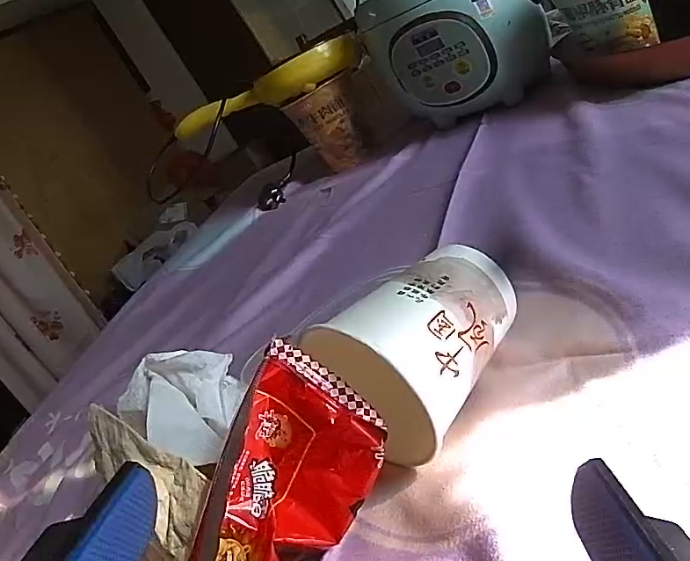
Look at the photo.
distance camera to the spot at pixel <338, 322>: 19.8 centimetres
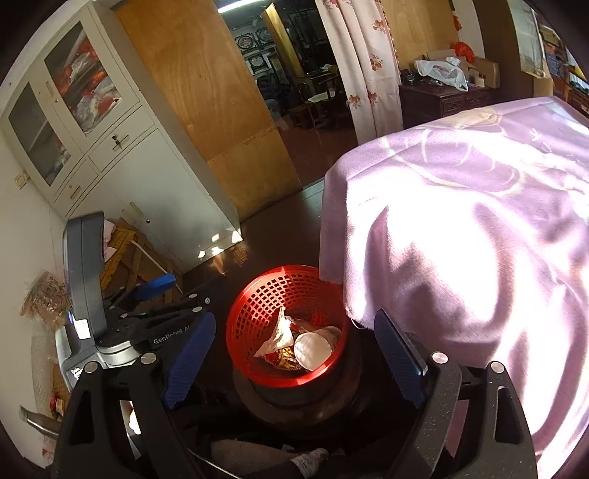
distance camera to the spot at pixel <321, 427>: 36.4 centimetres
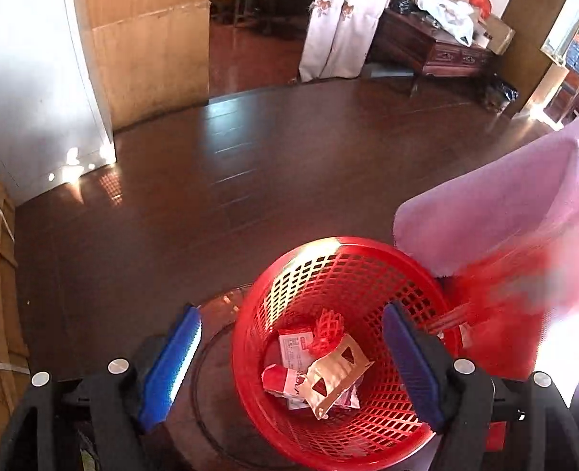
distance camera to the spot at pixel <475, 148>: 141.9 centimetres
